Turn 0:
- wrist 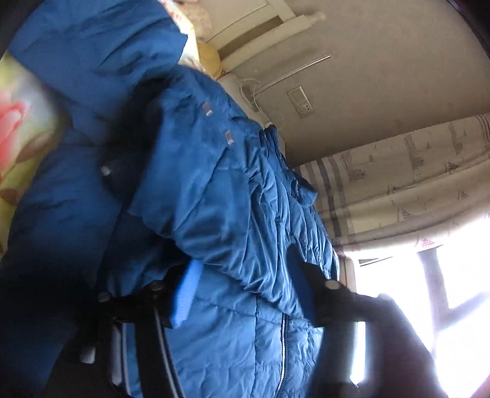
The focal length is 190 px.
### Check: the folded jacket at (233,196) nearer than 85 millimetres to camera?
no

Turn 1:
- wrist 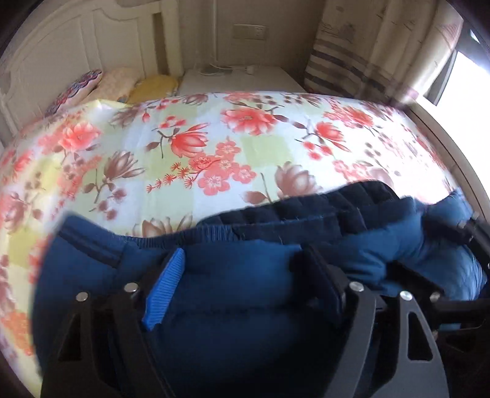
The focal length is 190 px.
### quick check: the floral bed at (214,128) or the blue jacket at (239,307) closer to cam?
blue jacket

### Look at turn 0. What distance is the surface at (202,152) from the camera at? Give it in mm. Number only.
112

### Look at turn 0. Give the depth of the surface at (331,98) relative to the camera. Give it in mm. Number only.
827

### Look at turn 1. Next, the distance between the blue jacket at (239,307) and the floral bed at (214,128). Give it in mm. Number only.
211

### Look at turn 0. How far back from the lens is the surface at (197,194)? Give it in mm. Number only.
103

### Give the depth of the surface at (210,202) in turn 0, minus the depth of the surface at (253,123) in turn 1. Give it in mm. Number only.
-136

